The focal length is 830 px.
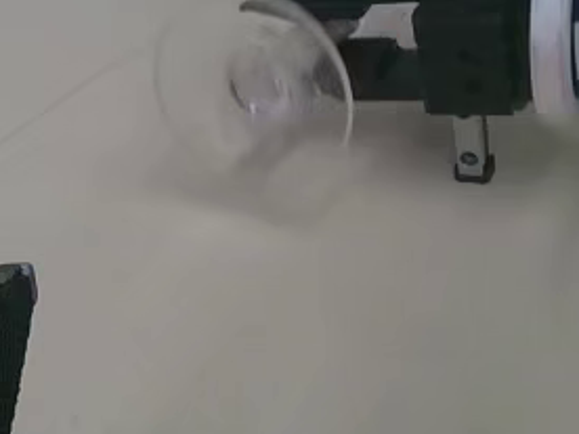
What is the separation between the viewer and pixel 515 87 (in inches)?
9.76

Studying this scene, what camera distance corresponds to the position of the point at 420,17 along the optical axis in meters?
0.24

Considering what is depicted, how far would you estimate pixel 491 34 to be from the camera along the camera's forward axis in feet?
0.78

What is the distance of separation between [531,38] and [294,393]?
4.70 inches

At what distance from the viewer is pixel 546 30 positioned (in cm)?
23.4

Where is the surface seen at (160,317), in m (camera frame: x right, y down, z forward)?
(-0.038, 0.030, 0.244)

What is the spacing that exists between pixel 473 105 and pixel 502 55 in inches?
0.80

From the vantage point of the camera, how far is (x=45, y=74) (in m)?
0.36

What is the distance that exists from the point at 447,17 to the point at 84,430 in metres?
0.15

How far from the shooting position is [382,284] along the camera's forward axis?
25.1 centimetres

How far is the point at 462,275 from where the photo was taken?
0.25 metres

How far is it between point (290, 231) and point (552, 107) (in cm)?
8.8

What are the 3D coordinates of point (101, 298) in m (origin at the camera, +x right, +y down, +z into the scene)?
(-0.057, 0.025, 0.251)

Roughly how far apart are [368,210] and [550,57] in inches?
2.97

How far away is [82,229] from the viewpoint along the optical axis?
27.6 cm

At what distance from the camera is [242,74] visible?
0.28 meters

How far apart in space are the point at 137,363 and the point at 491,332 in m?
0.10

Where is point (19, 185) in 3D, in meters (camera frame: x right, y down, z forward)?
(-0.098, -0.011, 0.297)
